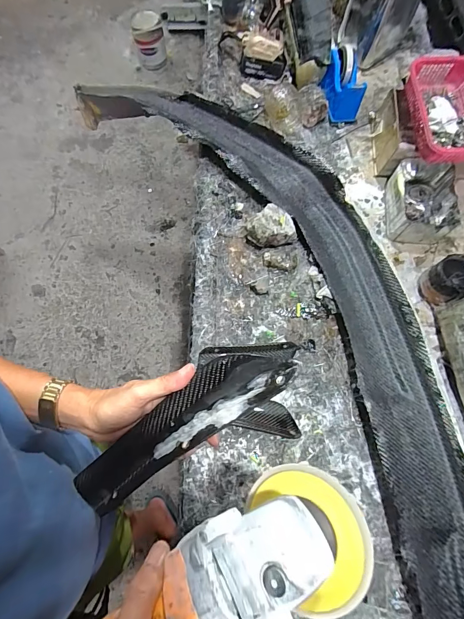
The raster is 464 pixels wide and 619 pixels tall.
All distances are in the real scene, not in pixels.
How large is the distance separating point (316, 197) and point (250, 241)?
17.5 cm

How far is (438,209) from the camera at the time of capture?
75.3 cm

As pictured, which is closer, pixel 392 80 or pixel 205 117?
pixel 205 117

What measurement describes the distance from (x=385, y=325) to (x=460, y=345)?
0.383 ft

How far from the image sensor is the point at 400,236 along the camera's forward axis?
0.73 metres

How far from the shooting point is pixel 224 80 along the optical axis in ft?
2.75

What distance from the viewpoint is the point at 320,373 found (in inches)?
24.96

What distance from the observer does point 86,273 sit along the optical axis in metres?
1.50

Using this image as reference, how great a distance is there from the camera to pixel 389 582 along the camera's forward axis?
0.54 metres

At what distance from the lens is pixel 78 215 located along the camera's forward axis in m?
1.64

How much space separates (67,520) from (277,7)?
0.99 m

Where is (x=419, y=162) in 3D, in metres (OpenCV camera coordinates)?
(0.417, -0.330, 0.775)

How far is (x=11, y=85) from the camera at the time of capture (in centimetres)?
206.1

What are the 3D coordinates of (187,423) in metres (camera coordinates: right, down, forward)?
(-0.045, 0.112, 0.326)

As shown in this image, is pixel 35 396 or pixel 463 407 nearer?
pixel 35 396

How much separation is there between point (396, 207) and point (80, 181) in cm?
158.4

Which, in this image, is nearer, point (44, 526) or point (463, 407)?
point (44, 526)

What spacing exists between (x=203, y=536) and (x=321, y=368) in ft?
1.52

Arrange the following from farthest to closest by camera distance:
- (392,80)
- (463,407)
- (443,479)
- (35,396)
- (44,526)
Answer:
(392,80) → (463,407) → (443,479) → (35,396) → (44,526)

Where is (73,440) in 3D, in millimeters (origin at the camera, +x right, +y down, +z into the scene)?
(-212, 174, 429)

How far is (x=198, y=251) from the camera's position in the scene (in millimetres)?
705

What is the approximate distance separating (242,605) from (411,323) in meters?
0.58

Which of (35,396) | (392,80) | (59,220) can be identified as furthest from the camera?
(59,220)
